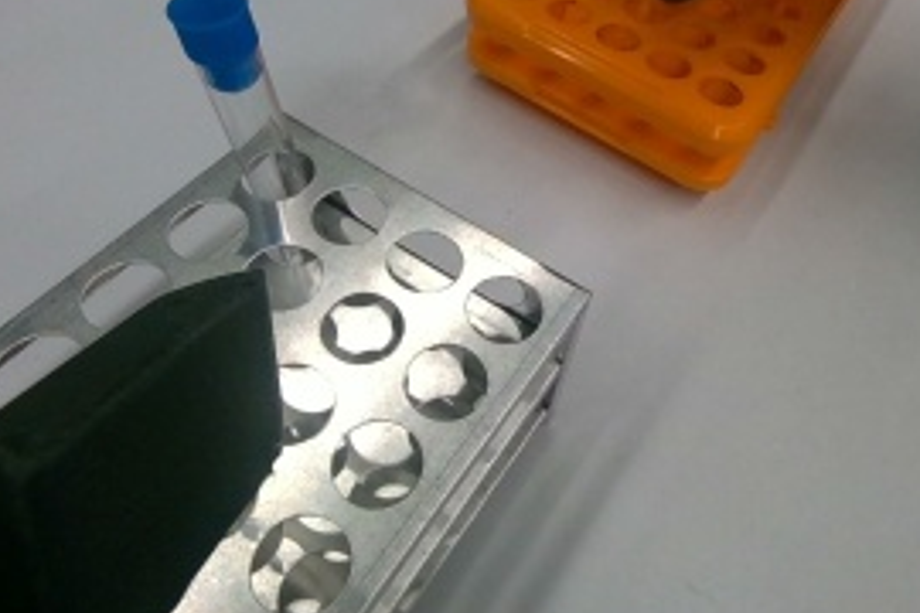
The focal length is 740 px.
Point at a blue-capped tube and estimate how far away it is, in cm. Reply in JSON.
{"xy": [209, 15], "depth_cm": 15.2}
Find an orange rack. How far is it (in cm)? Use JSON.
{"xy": [666, 76], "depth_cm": 28.9}
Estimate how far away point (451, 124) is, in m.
0.310
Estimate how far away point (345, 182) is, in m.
0.194
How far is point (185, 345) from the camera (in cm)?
7.1
